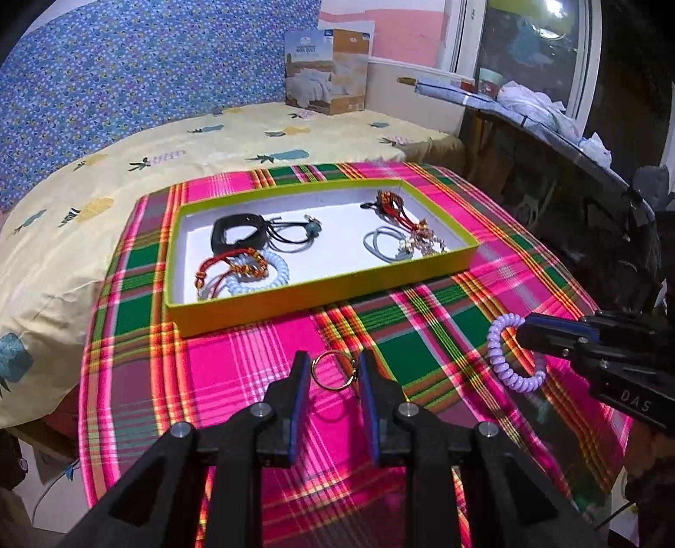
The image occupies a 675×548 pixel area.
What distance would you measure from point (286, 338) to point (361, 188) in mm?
220

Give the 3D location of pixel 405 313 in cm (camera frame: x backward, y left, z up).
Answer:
(-20.9, -5.5, -3.1)

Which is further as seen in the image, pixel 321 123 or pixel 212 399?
pixel 321 123

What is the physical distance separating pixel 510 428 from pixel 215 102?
5.235 feet

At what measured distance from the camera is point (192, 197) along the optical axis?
0.316 metres

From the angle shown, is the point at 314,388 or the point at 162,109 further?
the point at 162,109

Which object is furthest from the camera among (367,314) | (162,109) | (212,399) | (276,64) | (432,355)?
(276,64)

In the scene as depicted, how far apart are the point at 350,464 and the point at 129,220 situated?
1.226ft

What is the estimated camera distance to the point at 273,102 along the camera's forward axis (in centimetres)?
134.2

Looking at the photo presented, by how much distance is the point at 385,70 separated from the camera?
116.9cm

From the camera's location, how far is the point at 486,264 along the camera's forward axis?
0.274m

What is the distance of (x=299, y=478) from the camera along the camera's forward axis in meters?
0.113

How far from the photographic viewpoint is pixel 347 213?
31.1 cm

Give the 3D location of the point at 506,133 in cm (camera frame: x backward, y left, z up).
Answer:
(-95.3, -80.3, 68.1)

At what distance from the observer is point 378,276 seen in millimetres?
204

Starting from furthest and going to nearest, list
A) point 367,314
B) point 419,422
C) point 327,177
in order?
1. point 327,177
2. point 367,314
3. point 419,422

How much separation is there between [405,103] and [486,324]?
4.731 feet

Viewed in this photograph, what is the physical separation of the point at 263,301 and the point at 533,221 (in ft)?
4.760

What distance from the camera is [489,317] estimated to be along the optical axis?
0.216m

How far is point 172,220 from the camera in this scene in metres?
0.273

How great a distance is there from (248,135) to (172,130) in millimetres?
450

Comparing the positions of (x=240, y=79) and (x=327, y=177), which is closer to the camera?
(x=327, y=177)

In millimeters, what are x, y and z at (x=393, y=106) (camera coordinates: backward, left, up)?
(-1284, -323, 958)
